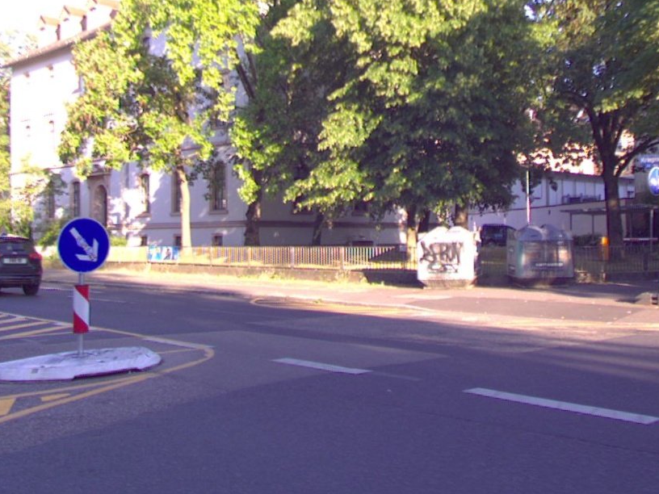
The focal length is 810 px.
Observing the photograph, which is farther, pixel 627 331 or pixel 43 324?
pixel 43 324

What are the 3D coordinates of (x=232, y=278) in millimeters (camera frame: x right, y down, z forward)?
(-3548, 1084, 29867)

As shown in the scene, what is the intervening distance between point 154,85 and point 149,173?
287 inches

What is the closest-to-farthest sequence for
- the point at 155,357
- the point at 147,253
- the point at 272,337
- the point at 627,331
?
the point at 155,357 < the point at 272,337 < the point at 627,331 < the point at 147,253

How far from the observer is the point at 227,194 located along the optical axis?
145ft

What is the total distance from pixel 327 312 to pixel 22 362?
10.2 meters

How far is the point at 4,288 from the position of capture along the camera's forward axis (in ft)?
65.8

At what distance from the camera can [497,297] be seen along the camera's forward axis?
2137 cm

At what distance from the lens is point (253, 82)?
107ft

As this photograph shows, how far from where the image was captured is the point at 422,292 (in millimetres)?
23232

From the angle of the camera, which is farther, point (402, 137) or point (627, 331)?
point (402, 137)

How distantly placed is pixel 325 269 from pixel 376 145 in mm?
6631

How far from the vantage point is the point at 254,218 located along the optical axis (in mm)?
33606

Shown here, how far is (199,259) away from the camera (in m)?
39.1

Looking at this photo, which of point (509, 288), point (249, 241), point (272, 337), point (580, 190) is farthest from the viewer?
point (580, 190)

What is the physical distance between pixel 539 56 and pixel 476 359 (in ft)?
56.5

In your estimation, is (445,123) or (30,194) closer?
(445,123)

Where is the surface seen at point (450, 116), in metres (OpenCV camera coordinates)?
(3.53, -3.69, 23.25)

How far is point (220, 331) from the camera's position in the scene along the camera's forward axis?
1453 centimetres

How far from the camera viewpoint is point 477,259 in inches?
844

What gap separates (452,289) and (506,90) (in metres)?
8.48

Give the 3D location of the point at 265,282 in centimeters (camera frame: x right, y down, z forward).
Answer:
(-221, 116, 2817)

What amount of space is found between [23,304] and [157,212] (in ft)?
74.9
